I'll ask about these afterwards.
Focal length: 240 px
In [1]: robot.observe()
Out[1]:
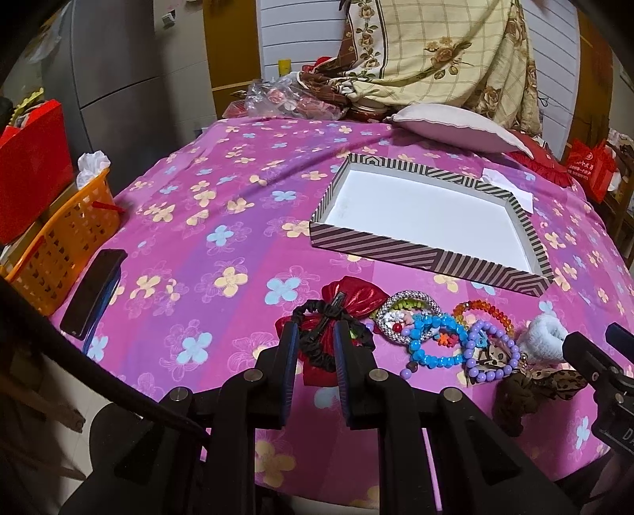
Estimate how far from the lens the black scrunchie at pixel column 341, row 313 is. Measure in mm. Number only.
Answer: 206
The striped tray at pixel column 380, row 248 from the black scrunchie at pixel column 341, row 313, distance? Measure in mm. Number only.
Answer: 97
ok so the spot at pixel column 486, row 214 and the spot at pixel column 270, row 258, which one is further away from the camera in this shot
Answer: spot at pixel column 486, row 214
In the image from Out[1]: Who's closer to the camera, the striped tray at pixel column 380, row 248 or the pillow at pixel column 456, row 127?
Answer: striped tray
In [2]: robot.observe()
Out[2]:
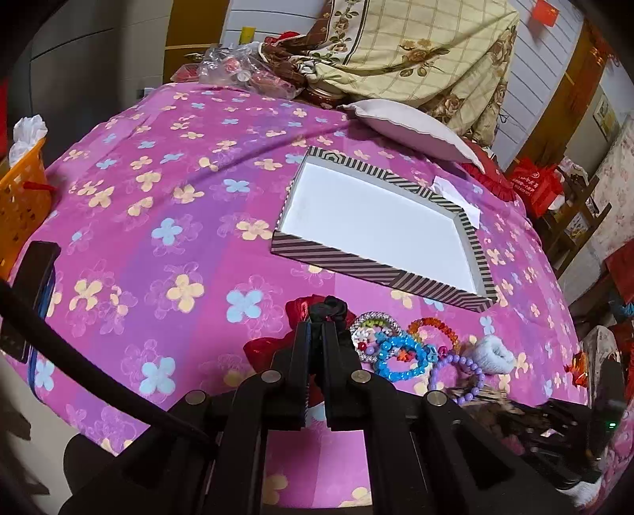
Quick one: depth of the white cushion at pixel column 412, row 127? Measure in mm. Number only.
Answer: 504
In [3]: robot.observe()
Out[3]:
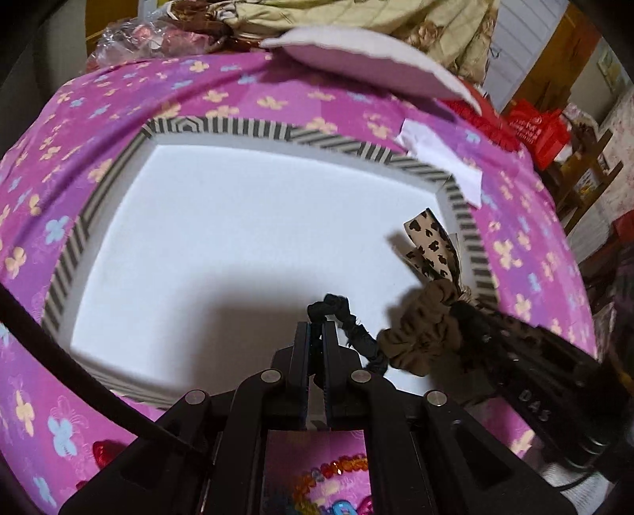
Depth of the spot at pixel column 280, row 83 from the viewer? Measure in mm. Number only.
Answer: 315
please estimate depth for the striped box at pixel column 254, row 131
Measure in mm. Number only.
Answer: 198
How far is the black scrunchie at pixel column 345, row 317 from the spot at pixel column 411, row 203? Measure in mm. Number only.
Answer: 156
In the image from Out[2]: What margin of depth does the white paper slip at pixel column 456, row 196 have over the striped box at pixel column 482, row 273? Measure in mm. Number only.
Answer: 161
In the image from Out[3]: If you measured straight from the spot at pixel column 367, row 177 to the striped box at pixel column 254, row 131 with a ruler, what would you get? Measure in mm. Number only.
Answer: 122
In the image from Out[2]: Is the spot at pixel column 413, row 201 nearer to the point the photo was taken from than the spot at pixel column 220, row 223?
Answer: no
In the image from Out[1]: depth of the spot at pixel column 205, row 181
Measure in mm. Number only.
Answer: 444
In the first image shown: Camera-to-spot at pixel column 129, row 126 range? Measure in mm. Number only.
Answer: 786
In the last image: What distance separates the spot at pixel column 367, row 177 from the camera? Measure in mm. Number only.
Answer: 236
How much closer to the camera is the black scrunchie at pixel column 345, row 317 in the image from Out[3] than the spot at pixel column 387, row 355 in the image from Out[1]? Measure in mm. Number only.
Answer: 58
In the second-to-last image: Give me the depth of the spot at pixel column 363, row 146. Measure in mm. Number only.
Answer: 539
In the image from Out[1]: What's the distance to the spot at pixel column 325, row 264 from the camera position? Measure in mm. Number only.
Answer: 280
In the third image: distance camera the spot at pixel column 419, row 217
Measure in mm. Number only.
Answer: 170
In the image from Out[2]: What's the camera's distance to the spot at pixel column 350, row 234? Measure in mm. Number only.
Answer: 328
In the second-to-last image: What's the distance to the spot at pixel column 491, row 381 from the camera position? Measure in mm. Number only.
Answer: 247
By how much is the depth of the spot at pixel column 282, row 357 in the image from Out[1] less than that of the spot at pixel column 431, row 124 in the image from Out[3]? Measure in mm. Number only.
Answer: 263
